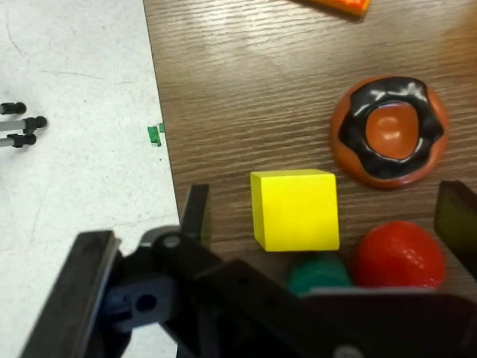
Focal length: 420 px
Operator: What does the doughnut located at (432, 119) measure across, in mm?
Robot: 58 millimetres
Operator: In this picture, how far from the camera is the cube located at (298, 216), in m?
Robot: 0.218 metres
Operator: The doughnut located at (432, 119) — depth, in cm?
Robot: 20.8 centimetres
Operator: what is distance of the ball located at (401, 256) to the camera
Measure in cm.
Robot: 20.5 centimetres
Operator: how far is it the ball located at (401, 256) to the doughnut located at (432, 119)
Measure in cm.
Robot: 7.0 centimetres
